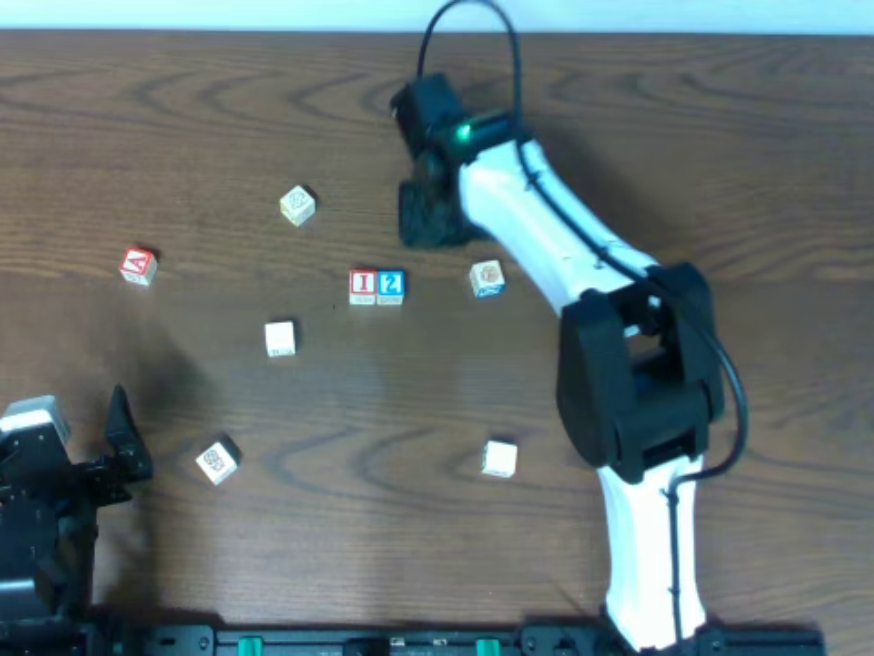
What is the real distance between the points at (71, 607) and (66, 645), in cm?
3.1
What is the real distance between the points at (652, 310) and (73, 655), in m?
0.476
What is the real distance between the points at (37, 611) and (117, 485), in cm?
14.2
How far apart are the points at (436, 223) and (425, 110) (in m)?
0.119
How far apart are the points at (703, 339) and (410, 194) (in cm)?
38.7
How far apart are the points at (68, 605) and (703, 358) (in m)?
0.491
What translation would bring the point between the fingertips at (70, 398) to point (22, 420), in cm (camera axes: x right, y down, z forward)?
-4.3, 2.0, -0.3
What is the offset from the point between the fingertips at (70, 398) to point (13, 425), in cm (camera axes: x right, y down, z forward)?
-4.3, 2.3, -2.3
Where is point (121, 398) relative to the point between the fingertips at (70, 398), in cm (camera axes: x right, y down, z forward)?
5.4, -0.2, -2.3
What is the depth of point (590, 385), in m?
0.528
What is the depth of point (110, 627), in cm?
69.4
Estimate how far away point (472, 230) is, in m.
0.846
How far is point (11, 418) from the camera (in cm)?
74.6
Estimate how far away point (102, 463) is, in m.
0.687
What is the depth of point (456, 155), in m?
0.652
